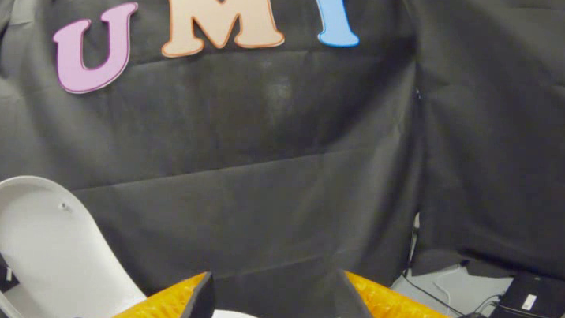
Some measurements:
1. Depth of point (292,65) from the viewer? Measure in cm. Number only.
69
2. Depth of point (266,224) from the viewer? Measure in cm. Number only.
73
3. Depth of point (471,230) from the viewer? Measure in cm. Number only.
75
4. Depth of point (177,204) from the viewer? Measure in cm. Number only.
66
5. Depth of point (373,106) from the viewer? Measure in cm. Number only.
81
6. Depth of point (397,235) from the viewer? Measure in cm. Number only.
86
